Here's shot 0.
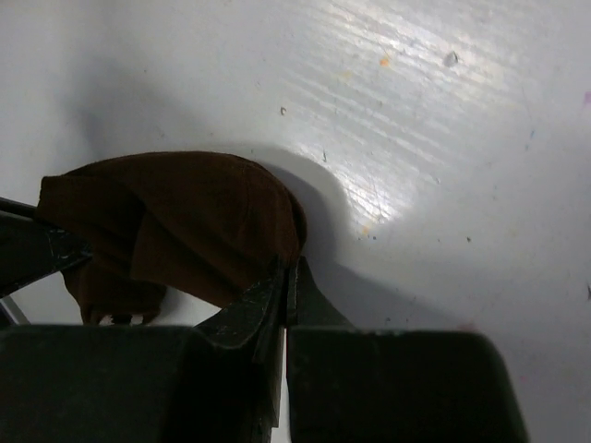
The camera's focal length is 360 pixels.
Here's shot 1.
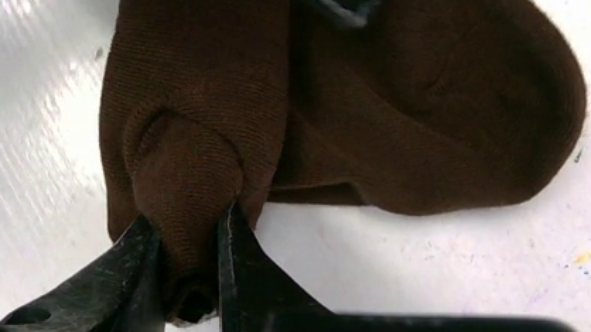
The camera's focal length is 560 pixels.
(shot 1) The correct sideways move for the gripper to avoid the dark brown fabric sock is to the left.
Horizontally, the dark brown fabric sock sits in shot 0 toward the left.
